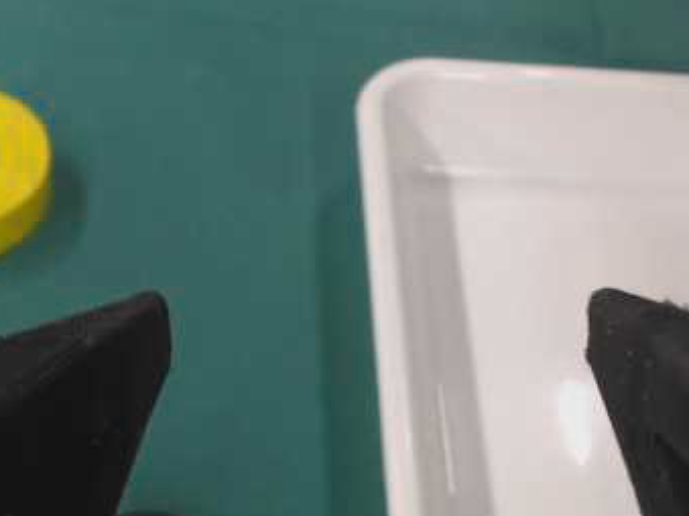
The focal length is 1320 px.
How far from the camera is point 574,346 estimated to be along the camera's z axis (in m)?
0.466

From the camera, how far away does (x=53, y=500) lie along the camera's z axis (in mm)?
130

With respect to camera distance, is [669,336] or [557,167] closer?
[669,336]

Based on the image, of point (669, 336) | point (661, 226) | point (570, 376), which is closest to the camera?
point (669, 336)

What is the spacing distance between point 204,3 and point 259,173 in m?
0.101

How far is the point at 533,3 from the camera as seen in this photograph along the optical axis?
1.947ft

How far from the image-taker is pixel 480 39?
0.572 m

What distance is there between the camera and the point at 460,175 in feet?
1.670

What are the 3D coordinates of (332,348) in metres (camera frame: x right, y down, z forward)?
(-0.004, 0.031, 0.451)

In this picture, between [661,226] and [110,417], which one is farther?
[661,226]

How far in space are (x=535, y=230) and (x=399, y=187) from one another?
0.057 meters

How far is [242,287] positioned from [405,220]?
0.067 m

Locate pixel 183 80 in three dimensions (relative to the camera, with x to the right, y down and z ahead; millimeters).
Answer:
(-64, -71, 530)

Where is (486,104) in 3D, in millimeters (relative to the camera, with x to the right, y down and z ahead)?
(53, -58, 495)

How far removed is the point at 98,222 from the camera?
0.476m

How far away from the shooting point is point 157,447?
1.369 feet

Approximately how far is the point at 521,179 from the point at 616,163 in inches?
1.51

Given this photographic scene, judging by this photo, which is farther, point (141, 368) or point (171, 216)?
point (171, 216)

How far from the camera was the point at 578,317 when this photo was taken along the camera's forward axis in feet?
1.557

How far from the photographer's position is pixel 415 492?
370 millimetres

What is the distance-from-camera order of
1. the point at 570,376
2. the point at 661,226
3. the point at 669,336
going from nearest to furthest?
the point at 669,336 → the point at 570,376 → the point at 661,226

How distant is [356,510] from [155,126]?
0.590ft

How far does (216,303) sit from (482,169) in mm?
121
